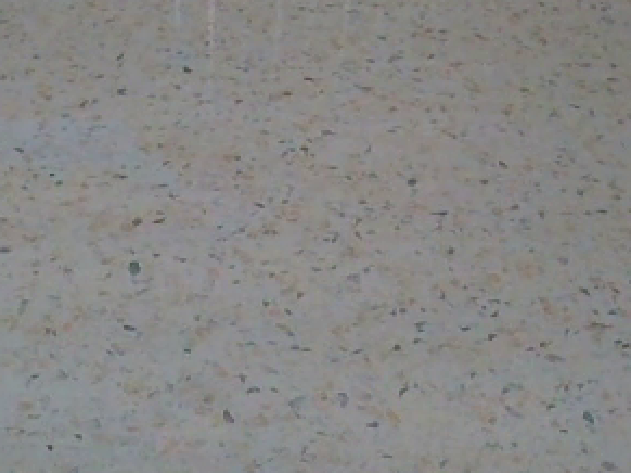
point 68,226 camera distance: 24.7 cm
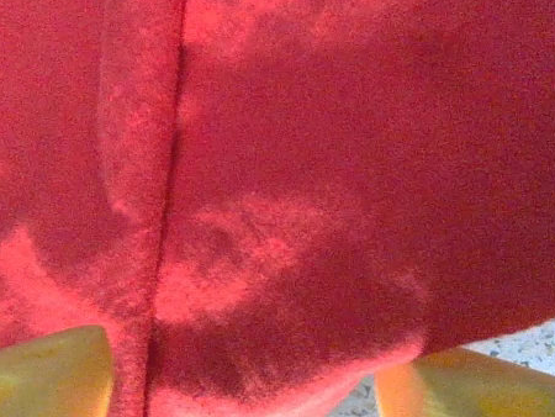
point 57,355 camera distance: 7.6 cm
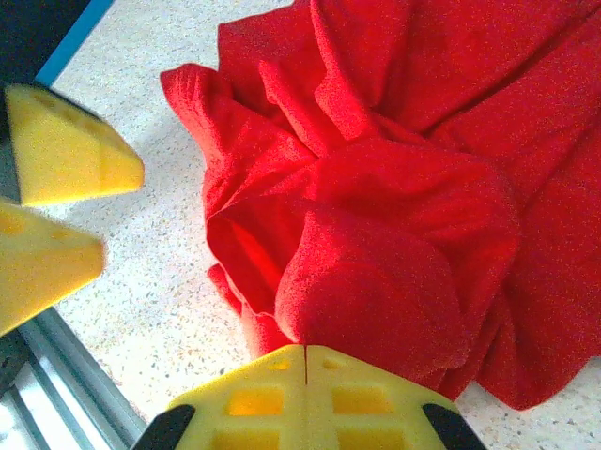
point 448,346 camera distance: 13.2 cm
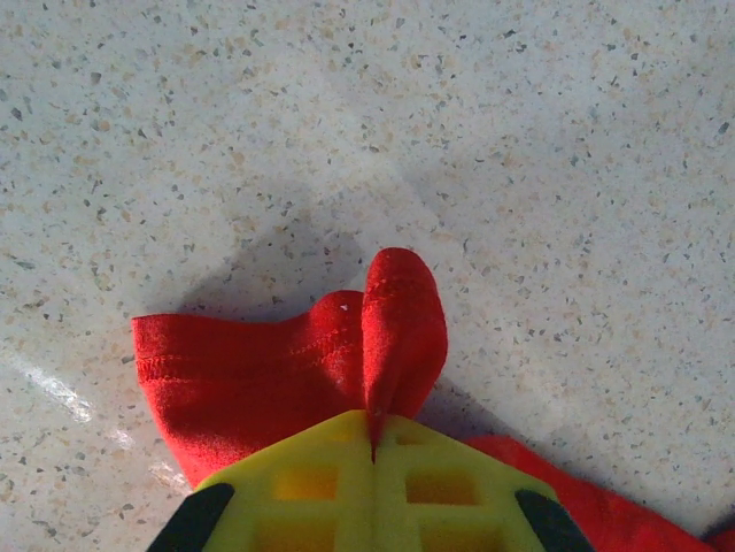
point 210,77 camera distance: 14.0 cm
